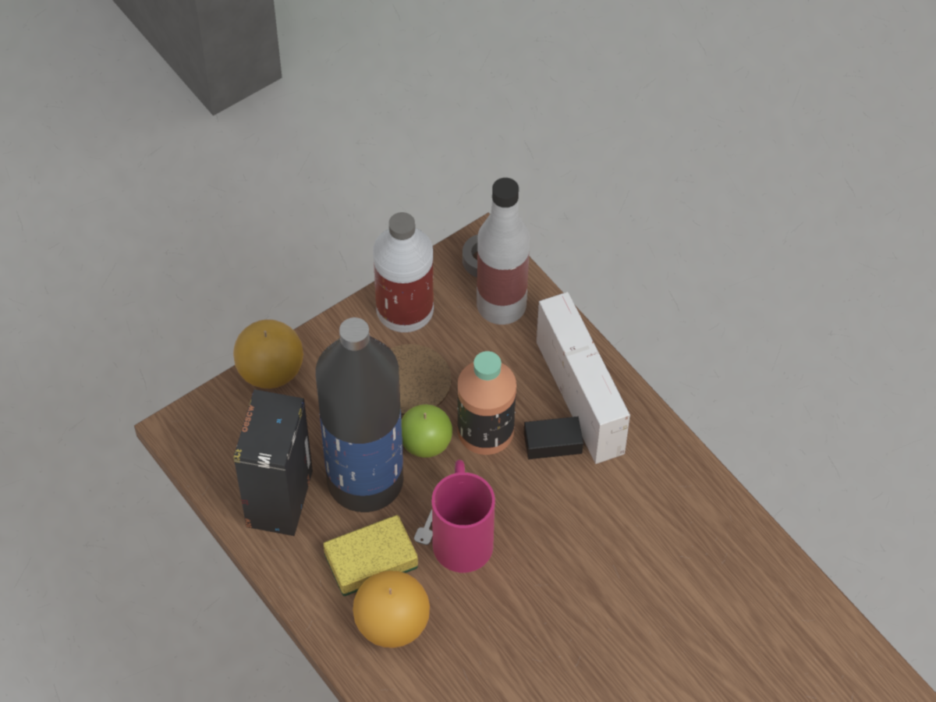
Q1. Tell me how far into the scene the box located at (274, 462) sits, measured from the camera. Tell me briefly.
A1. About 2.20 metres.

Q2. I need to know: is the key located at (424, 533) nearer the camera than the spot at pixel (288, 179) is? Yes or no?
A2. Yes.

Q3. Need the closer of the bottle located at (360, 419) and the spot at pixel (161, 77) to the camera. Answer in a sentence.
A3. That would be the bottle located at (360, 419).

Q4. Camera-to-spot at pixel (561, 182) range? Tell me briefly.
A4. Around 3.57 metres.

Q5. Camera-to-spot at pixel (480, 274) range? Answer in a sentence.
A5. The spot at pixel (480, 274) sits about 2.43 metres away.

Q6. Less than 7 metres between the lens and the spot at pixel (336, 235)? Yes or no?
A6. Yes.

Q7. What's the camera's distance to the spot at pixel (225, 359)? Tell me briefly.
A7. Maybe 3.37 metres.

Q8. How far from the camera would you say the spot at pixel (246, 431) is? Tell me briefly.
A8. Maybe 2.22 metres.

